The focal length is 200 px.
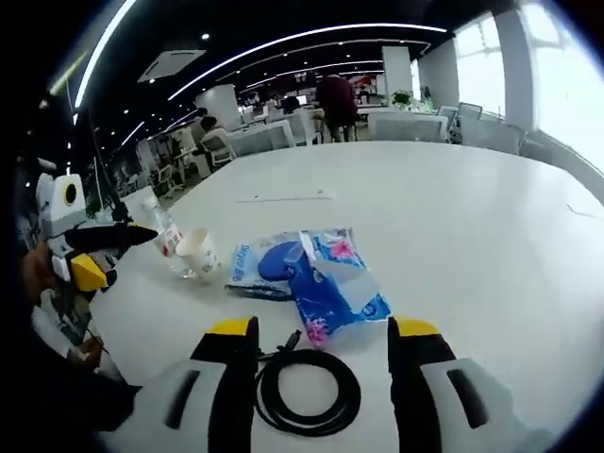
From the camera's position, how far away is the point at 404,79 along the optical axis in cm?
361.4

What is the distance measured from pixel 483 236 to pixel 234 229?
56.7 cm

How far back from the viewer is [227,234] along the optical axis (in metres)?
0.46

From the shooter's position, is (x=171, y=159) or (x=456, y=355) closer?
(x=456, y=355)

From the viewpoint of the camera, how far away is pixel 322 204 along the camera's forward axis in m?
0.49

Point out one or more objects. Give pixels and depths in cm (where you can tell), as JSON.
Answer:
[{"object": "white worktop", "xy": [472, 226], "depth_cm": 32.7}, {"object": "paper cup", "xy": [197, 253], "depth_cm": 29.5}, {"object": "black cable coil", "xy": [307, 389]}]

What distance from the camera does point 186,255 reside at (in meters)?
0.29

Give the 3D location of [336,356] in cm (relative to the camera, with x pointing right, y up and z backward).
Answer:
(2.2, -15.0, -20.5)

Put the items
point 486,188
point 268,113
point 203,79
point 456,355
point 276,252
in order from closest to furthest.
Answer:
1. point 456,355
2. point 276,252
3. point 486,188
4. point 268,113
5. point 203,79

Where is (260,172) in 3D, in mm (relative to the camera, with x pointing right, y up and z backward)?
(-250, 251, -809)

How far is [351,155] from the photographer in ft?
2.59

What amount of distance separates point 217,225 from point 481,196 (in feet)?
2.42

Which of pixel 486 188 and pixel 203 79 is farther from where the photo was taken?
pixel 203 79

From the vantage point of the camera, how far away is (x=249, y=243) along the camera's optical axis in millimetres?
406

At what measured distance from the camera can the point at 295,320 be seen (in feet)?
0.84

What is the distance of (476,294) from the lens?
217 millimetres

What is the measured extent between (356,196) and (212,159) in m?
3.04

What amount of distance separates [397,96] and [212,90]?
4884mm
